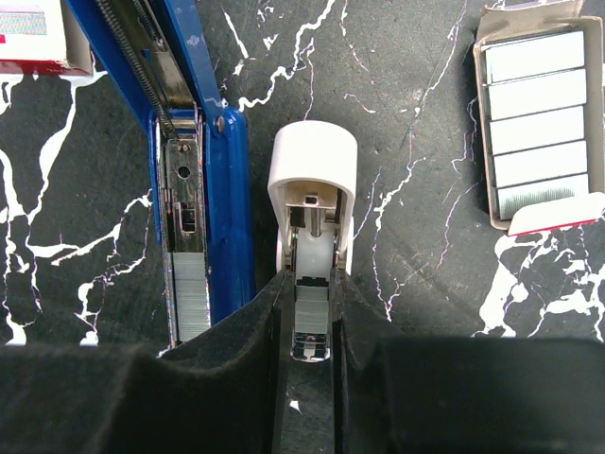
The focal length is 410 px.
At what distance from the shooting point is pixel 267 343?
9.7 cm

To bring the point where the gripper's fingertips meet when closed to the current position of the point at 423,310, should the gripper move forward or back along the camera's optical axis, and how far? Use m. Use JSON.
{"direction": "forward", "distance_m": 0.025}

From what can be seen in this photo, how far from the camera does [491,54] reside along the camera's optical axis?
0.142m

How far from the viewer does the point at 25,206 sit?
7.01 inches

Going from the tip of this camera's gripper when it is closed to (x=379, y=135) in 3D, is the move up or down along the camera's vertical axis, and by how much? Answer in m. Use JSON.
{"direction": "up", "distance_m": 0.055}

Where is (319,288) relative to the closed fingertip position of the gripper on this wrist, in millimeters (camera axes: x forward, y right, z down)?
(7, 4, 4)

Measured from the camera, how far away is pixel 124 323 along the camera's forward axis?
0.187 metres

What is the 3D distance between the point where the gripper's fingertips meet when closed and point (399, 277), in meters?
0.044

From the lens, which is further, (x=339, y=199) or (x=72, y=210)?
(x=72, y=210)

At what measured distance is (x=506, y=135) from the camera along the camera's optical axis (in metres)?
0.148

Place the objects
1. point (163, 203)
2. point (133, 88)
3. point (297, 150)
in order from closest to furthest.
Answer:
point (297, 150)
point (133, 88)
point (163, 203)

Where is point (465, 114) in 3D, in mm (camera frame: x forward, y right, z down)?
(154, 63, -43)

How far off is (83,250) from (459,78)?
0.553ft

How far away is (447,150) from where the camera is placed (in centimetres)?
15.7

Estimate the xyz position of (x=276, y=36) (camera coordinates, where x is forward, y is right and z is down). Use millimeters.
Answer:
(153, -9, -71)

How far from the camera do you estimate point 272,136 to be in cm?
16.2

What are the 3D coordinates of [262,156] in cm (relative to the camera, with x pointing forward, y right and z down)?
(16.4, -1.6, -2.8)

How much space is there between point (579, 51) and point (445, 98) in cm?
4.8

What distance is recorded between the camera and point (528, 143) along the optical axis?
14.8 cm

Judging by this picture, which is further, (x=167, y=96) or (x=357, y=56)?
(x=357, y=56)

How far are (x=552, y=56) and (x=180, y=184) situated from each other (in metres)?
0.139

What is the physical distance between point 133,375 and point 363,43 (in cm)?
14.4

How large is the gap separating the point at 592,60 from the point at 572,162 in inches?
1.43

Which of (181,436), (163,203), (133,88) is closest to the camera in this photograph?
(181,436)

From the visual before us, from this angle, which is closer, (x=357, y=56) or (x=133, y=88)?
(x=133, y=88)

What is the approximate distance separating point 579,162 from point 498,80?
0.145ft

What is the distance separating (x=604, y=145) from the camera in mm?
144
